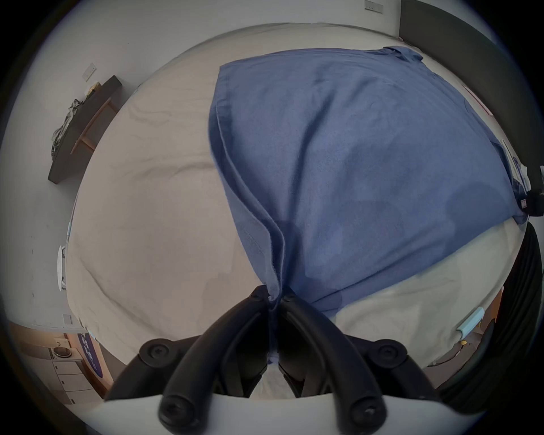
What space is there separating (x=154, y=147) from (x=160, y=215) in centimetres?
13.5

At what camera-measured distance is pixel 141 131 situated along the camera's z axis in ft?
0.766

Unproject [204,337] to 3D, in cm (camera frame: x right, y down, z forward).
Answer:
(-2.9, 5.1, 5.2)

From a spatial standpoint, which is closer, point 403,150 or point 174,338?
point 174,338

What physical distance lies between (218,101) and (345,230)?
0.237 metres

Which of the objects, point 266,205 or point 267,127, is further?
point 267,127

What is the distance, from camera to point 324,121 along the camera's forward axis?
162 mm

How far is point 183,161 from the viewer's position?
0.164 meters

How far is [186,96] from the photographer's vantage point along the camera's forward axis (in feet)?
0.760

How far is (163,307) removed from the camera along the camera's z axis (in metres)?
0.117

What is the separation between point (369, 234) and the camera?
0.121m

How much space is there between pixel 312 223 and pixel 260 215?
0.042 metres

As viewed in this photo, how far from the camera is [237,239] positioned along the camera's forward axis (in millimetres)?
124

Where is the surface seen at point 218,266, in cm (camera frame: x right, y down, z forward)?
(-4.3, 3.9, 12.1)

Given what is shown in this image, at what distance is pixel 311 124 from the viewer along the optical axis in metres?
0.160

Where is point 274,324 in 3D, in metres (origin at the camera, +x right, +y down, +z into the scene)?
(0.001, 0.065, 0.085)

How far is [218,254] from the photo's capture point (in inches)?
4.86

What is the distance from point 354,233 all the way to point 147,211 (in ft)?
0.725

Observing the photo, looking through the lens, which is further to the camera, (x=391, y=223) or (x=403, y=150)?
(x=403, y=150)

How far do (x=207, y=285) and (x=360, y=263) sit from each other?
126 mm

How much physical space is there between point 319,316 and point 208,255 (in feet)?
0.317
